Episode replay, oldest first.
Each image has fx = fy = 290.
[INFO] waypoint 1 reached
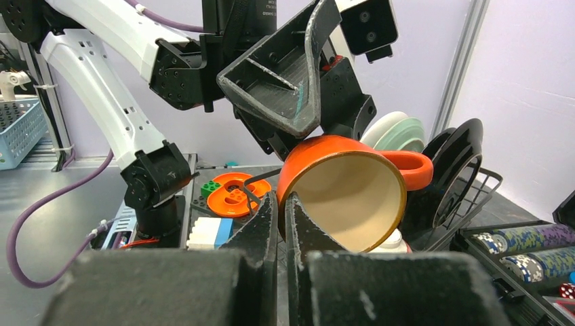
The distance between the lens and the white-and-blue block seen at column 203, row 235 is 45 centimeters.
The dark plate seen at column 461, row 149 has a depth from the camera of 40 centimeters.
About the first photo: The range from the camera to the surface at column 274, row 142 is 23 centimeters.
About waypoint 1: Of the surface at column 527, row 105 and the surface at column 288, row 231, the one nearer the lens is the surface at column 288, row 231.
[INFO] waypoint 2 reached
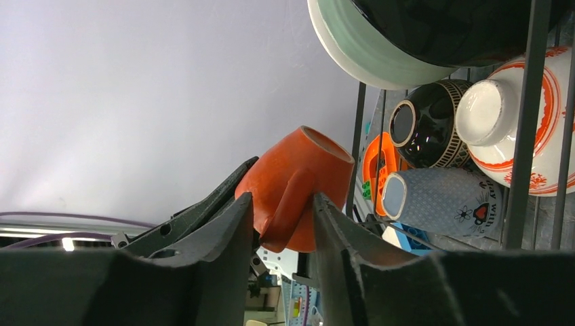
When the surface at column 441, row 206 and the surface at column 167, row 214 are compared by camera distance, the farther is the surface at column 167, row 214.
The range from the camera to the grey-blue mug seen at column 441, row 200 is 26 centimeters.
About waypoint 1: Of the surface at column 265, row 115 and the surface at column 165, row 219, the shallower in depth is the surface at column 265, row 115.
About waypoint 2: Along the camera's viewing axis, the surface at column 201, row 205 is 20 centimeters out.
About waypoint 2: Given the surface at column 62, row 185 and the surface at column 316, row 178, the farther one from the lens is the surface at column 62, row 185.
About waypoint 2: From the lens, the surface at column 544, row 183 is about 19 centimeters away.
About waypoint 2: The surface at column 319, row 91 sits 67 centimeters from the camera.
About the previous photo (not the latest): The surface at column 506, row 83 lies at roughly 69 centimeters from the camera.
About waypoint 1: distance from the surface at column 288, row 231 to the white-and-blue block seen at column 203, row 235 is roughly 39 centimeters
